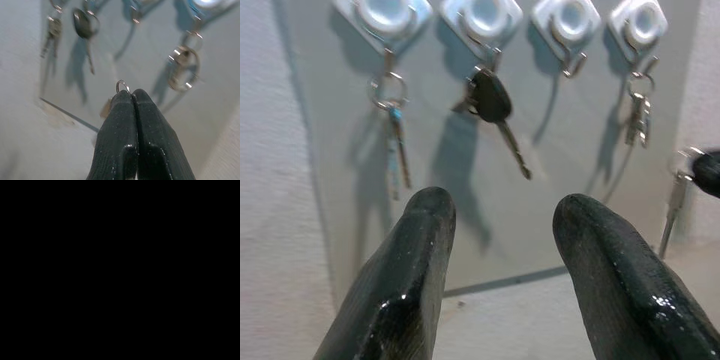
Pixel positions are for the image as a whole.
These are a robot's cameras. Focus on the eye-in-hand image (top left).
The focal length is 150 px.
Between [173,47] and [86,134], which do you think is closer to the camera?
[173,47]

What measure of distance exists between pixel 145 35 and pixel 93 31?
6.8 cm

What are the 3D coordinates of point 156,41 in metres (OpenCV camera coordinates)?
(0.038, -0.048, 0.156)

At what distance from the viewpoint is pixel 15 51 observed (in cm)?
30.4

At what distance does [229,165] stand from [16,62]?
38.1 cm

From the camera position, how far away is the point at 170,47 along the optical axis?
15.1 centimetres

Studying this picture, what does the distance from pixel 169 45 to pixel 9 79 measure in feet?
1.165

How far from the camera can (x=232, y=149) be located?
5.96 inches

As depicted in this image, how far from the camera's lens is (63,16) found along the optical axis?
0.207 m

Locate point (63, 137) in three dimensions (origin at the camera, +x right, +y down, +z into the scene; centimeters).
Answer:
(-10.6, 9.5, 28.8)

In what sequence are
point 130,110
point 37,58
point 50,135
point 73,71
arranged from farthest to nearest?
point 50,135
point 37,58
point 73,71
point 130,110

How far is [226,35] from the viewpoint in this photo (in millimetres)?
128

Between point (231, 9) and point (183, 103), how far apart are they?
8.9cm

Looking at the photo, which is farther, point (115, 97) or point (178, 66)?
point (178, 66)

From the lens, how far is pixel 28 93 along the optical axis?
0.314 m

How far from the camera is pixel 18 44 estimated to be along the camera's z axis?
29.2 cm

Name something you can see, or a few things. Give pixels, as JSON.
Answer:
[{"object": "key ring", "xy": [123, 86]}]

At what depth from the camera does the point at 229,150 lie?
0.501 ft
